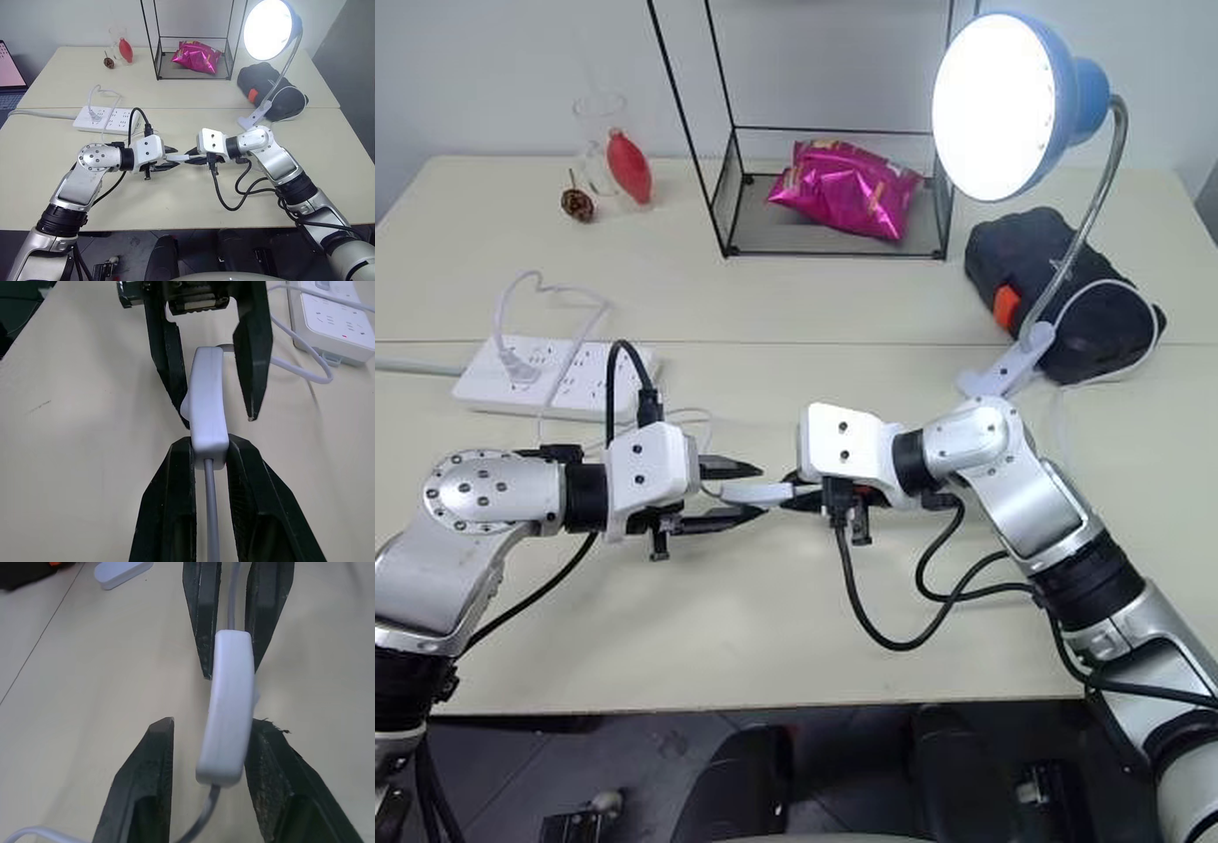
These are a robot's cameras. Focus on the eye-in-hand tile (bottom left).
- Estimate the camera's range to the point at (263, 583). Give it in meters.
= 0.099
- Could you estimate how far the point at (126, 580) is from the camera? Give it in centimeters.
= 28.0
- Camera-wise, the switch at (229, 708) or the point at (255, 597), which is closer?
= switch at (229, 708)
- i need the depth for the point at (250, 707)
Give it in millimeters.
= 73
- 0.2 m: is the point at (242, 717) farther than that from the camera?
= no
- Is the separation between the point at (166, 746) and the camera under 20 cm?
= yes
